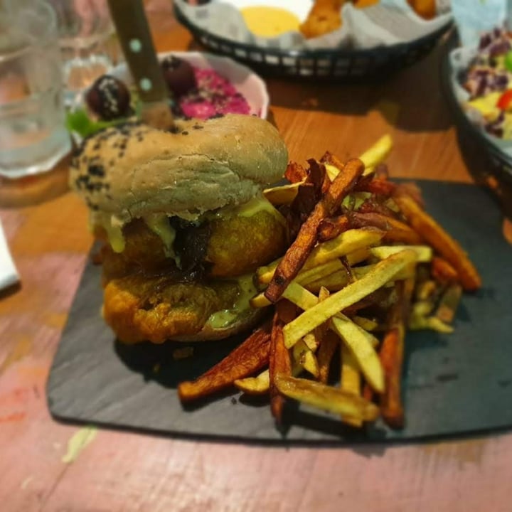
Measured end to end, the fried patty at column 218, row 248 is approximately 4 inches.
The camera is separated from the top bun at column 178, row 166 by 17 inches.
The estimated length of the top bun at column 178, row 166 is 4 inches.
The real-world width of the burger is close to 4 inches.
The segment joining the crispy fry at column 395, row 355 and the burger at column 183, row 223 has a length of 5 inches.
